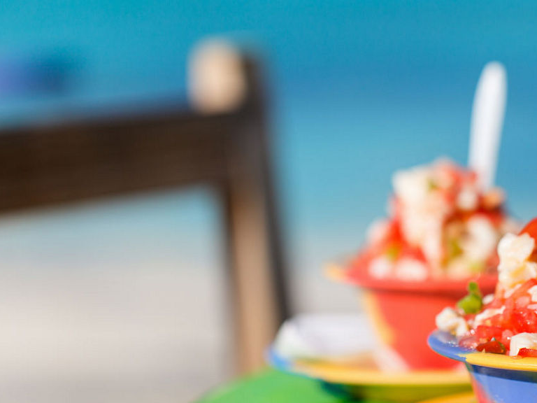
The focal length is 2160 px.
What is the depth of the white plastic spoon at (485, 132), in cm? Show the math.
Edge pixels: (501, 63), (482, 186)
Actual size across the line of sight ≈ 7.1 cm
Size in pixels = √((501 − 482)² + (186 − 63)²) = 124 px
Distance from the camera = focal length × actual size / size in pixels = 2160 × 7.1 / 124 = 123.7 cm
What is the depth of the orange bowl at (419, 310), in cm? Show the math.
Edge pixels: (331, 273), (495, 280)
Actual size across the line of sight ≈ 9.1 cm
Size in pixels = √((495 − 331)² + (280 − 273)²) = 164 px
Distance from the camera = focal length × actual size / size in pixels = 2160 × 9.1 / 164 = 119.9 cm
